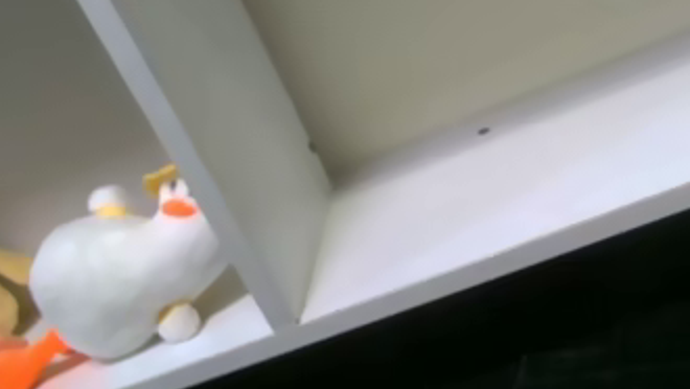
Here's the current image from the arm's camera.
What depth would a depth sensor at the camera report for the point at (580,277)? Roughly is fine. 0.40 m.
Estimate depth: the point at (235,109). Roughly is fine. 0.36 m.
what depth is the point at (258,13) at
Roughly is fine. 0.46 m.
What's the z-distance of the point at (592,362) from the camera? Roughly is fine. 0.34 m.
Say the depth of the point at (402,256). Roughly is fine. 0.34 m.
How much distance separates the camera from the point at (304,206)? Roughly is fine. 0.40 m.
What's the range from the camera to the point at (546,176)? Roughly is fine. 0.35 m.
